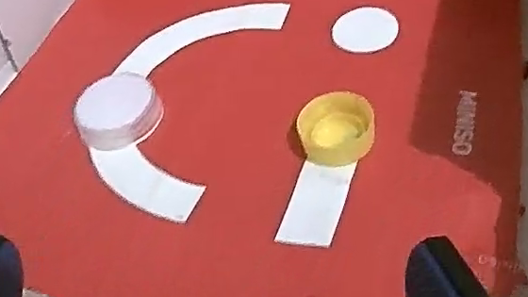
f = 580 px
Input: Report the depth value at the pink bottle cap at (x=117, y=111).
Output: 0.256 meters.
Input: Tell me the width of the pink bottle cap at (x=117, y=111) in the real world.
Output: 0.039 meters.
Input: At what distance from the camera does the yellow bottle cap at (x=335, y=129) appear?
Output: 0.229 meters.
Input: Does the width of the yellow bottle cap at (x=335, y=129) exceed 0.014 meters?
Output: Yes.
